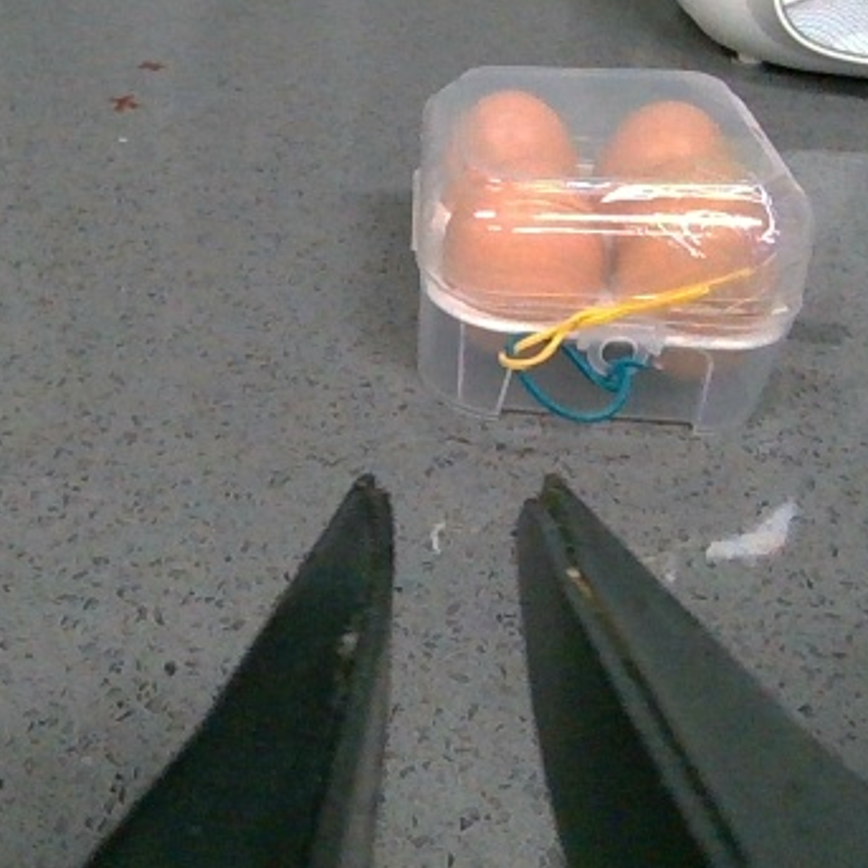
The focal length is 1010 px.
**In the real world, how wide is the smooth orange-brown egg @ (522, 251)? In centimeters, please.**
4.1 centimeters

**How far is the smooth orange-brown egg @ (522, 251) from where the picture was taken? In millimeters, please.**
249 millimeters

